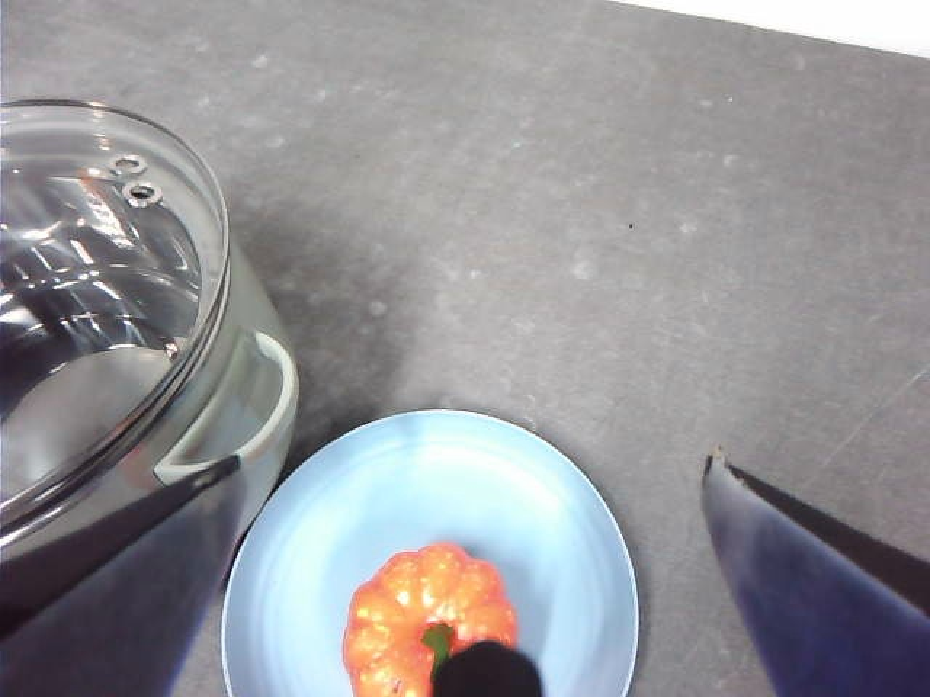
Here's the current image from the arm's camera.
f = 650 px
Prompt: Find how much the blue plate at x=414, y=479 is above or below the end effector axis, per the wrist camera.
Response: Just 13.3 cm down.

Prompt: How much more forward travel do the fingers need to be level with the blue plate at x=414, y=479?
Response: Estimated 20.4 cm.

Prompt: Would you say the blue plate at x=414, y=479 is left or right of the gripper?
Response: Left, no doubt.

